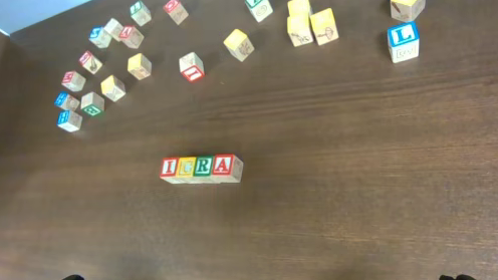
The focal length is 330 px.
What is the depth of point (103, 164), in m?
0.59
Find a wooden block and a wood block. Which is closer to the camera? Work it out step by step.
Wooden block: pixel (238, 45), depth ≈ 50.9 cm
Wood block: pixel (178, 11), depth ≈ 62.3 cm
Depths: 50.9 < 62.3
Closer to the camera: wooden block
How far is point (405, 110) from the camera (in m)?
0.39
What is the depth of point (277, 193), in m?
0.42
